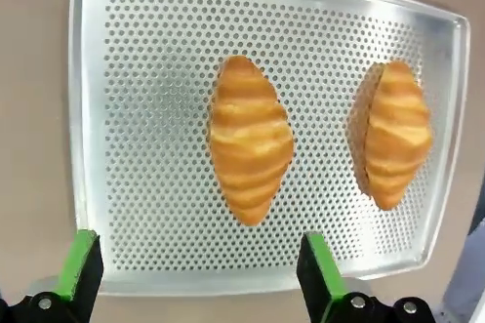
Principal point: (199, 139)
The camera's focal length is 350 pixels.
quick one: x, y, z of the bread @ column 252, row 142 from the camera in inches? axes x right, y up, z backward.
Answer: (1.6, -0.1, -10.5)
